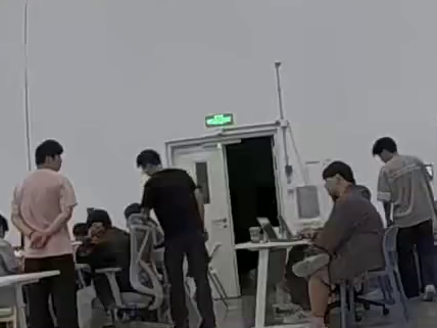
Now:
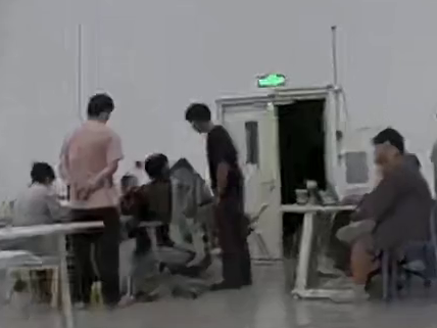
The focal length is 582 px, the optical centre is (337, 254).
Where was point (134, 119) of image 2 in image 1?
[83, 166]
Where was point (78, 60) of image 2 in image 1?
[24, 108]
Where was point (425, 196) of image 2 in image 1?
[377, 226]
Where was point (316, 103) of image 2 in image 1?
[263, 140]
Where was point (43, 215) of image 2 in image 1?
out of view
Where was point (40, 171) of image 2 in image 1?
out of view
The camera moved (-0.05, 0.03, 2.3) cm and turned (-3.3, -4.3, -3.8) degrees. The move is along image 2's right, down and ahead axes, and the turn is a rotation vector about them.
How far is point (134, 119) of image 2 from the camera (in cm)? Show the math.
Match in image 1: (83, 166)
Lens distortion: too large to triangulate
Estimated depth ≈ 723.9 cm
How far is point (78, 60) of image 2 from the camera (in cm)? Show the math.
Match in image 1: (24, 108)
Lens distortion: too large to triangulate
Estimated depth ≈ 714.6 cm
